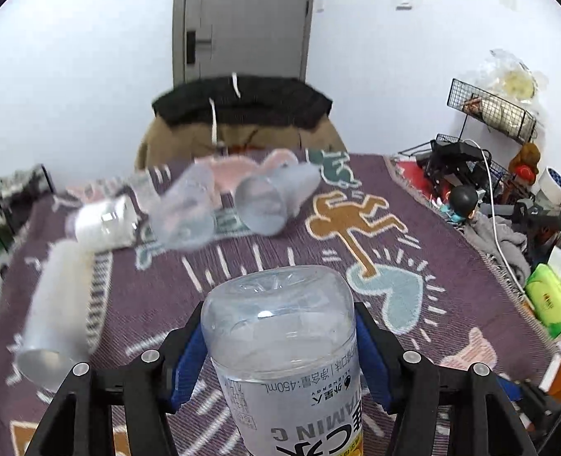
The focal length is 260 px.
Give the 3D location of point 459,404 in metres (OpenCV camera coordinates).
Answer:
(0.059, 0.057, 0.052)

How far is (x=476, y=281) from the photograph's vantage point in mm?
306

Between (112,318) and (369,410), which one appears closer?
(369,410)

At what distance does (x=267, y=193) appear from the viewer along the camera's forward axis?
1.068 ft

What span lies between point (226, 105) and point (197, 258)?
1.558ft

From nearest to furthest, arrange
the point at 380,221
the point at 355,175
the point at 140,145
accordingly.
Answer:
1. the point at 380,221
2. the point at 355,175
3. the point at 140,145

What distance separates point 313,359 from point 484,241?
0.464 metres

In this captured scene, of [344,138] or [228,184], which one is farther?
[344,138]

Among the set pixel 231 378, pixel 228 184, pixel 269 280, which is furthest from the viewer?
pixel 228 184

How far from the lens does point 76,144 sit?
1217 millimetres

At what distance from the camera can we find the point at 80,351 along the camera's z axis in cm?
15.6

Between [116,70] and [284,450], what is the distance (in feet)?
5.760

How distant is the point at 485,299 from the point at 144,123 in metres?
1.798

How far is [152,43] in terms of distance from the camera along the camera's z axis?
3.522ft

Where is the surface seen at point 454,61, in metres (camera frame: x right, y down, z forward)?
(0.617, -0.603, 0.600)

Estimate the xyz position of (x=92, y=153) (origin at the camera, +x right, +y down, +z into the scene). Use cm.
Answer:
(-125.5, -51.5, 131.7)

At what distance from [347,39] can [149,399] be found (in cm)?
154.6

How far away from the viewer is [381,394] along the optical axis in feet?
0.214

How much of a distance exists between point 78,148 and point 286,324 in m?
1.869

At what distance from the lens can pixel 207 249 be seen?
13.03 inches

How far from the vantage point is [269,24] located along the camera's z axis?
125.2 centimetres

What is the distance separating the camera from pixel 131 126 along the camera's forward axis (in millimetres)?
1349

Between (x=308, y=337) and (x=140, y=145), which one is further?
(x=140, y=145)
